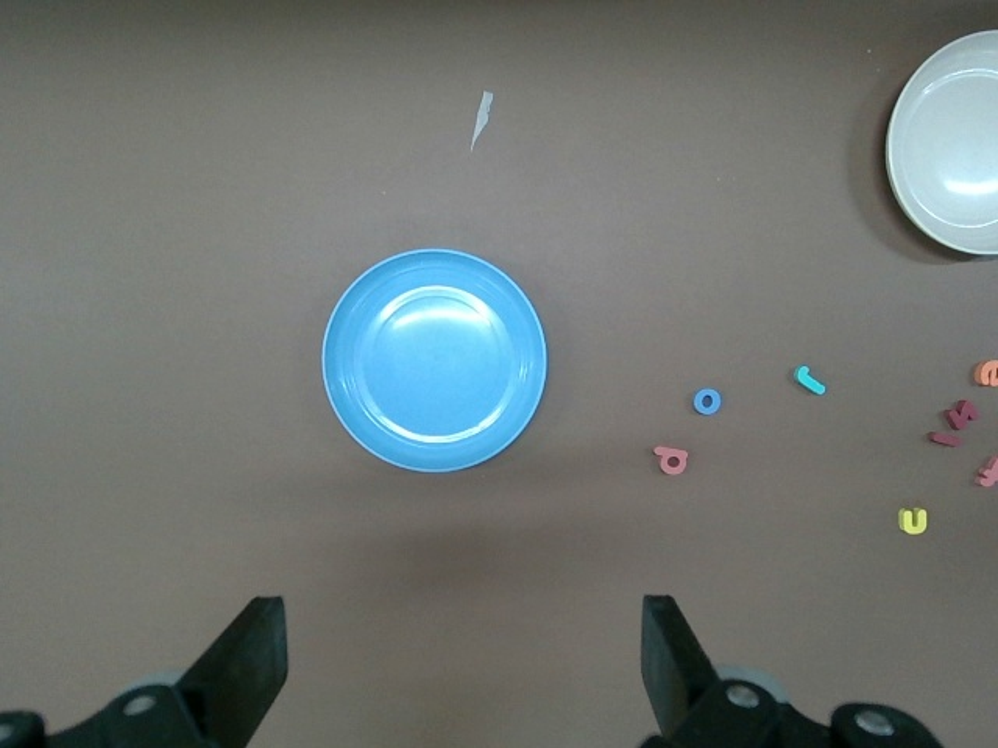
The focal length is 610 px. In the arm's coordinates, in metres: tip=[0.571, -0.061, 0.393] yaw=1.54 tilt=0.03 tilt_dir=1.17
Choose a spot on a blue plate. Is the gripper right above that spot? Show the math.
Blue plate: pixel (434, 354)
Going straight down, the gripper lands at: (481, 406)
Gap right in the image ≈ -0.042 m
Gap up in the image ≈ 0.049 m
Image right, in the arm's axes = (cos(yaw), sin(yaw)) = (cos(1.54), sin(1.54)) = (0.031, 1.000)
Image up, in the arm's axes = (-sin(yaw), cos(yaw)) = (-1.000, 0.031)
Move = gap right · image right + gap up · image up = -0.042 · (0.031, 1.000) + 0.049 · (-1.000, 0.031) = (-0.050, -0.040) m
Target = tip + move = (0.571, -0.061) + (-0.050, -0.040) = (0.521, -0.101) m
Length of the move = √((-0.050)² + (-0.040)²) = 0.064 m
Lined up (within 0.02 m)? 0.064 ≥ 0.02, so no
